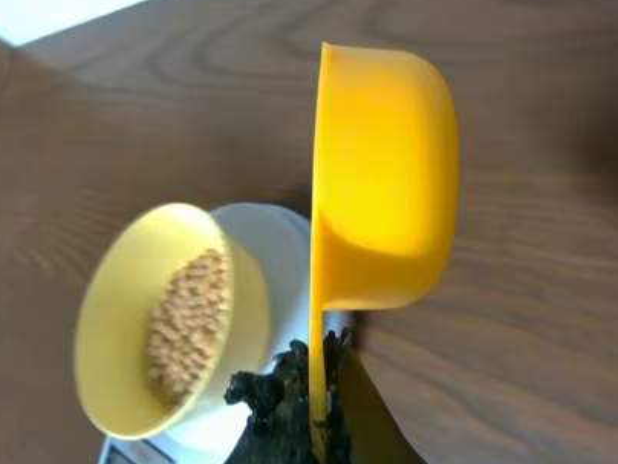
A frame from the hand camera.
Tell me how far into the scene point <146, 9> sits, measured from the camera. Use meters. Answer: 0.600 m
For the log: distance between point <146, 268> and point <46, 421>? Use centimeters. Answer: 21.6 cm
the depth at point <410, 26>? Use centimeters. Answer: 33.2 cm
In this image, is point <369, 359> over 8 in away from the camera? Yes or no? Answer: Yes
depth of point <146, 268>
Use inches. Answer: 11.9 in
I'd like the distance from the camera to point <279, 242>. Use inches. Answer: 10.9 in
